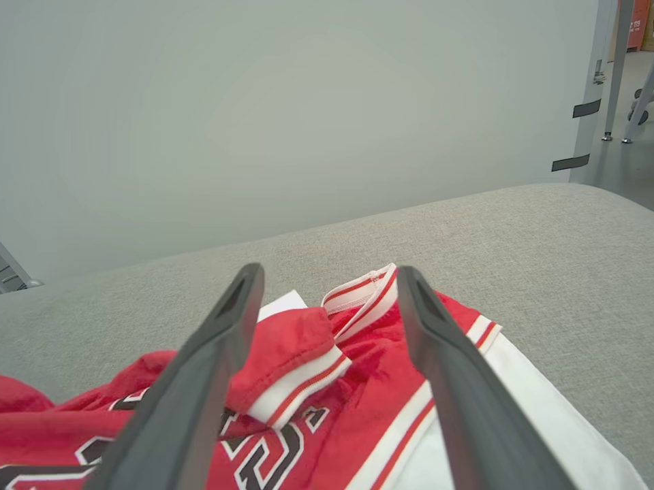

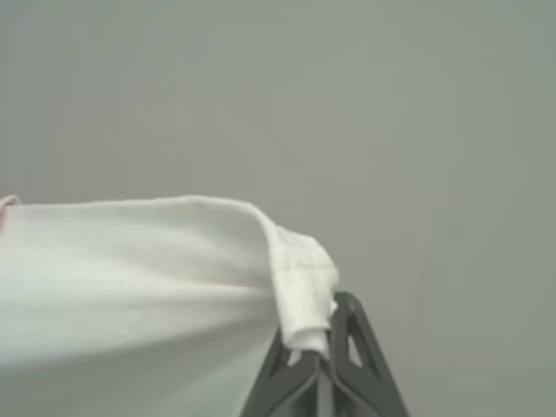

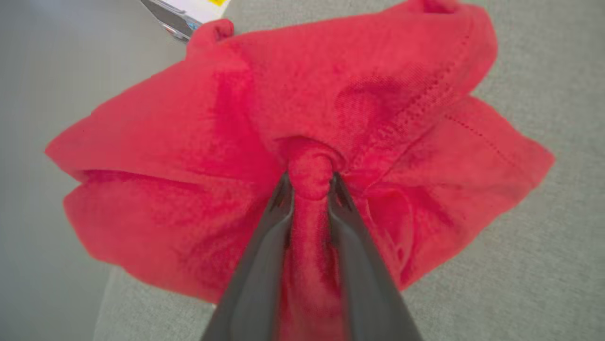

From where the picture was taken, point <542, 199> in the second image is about 354 mm away.
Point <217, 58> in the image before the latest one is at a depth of 351 mm.
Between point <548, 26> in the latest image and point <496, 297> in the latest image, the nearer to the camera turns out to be point <496, 297> in the latest image.
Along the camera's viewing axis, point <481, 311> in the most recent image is 117 mm out.
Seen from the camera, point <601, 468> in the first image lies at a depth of 159 mm.
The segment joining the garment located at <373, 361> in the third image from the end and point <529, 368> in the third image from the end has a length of 97 mm.
